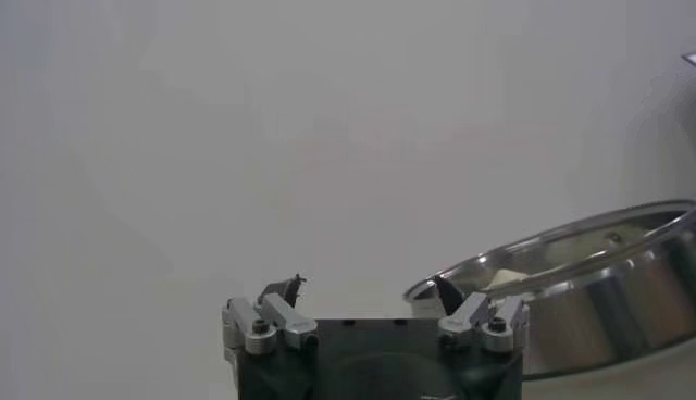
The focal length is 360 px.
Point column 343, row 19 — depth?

about 29.0 inches

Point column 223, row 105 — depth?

about 26.3 inches

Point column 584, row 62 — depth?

about 32.1 inches

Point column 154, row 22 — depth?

about 26.2 inches

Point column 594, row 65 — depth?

about 32.2 inches

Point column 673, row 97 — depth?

about 33.0 inches

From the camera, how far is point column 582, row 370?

about 10.4 inches

